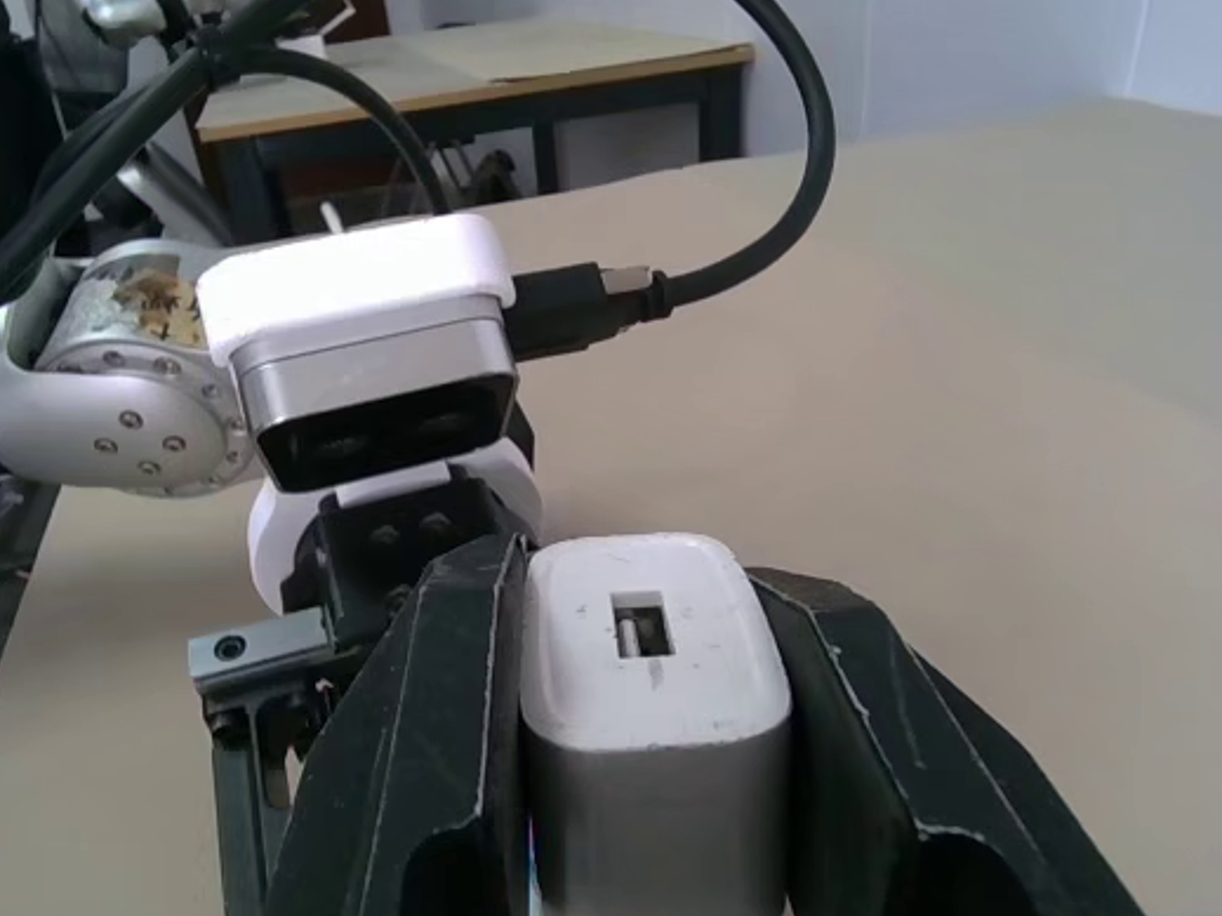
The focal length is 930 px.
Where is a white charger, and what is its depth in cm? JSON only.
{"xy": [655, 688], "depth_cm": 7.7}
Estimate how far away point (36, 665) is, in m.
0.274
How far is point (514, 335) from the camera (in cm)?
17.1
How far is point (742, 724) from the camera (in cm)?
7.3
